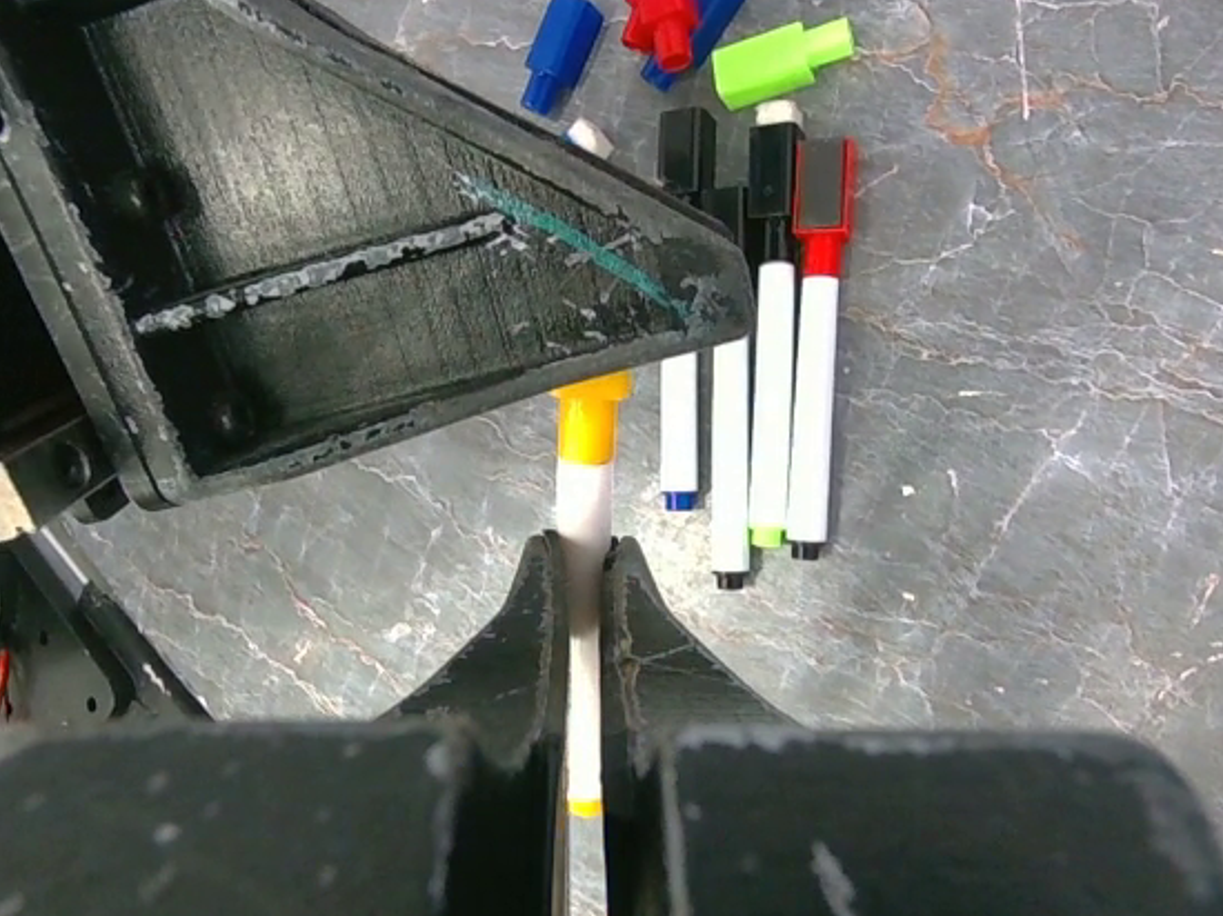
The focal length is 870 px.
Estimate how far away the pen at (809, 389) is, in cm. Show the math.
True span ≈ 10.2 cm
Edges: (797, 556), (828, 142)
Span in pixels = √((828 − 797)² + (556 − 142)²) = 415 px
Depth = focal length × true span / span in pixels = 870 × 10.2 / 415 = 21.4 cm
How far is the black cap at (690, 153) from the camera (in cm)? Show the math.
True span ≈ 1.5 cm
Edges: (658, 152), (715, 155)
Span in pixels = √((715 − 658)² + (155 − 152)²) = 57 px
Depth = focal length × true span / span in pixels = 870 × 1.5 / 57 = 22.9 cm
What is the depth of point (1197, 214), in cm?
18.7
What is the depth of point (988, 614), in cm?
20.4
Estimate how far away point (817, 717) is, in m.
0.222
